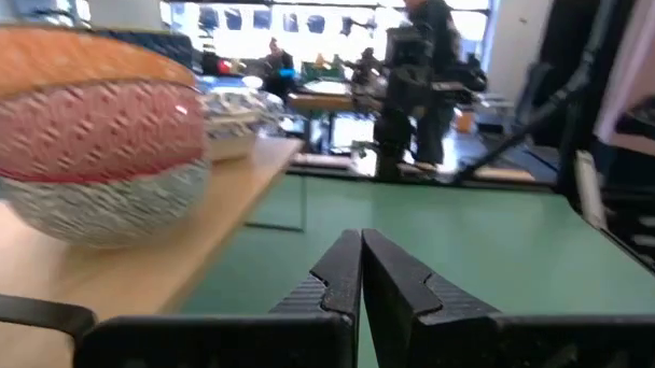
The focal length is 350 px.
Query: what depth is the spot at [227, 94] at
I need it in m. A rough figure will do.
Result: 0.42 meters.
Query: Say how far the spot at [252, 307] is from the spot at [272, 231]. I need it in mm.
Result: 177 millimeters.
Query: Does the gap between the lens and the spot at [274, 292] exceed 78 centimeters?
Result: No.
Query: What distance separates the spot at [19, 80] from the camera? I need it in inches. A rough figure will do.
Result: 6 inches.
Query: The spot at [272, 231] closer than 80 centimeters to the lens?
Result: Yes.
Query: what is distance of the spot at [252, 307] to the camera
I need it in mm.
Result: 388 millimeters.
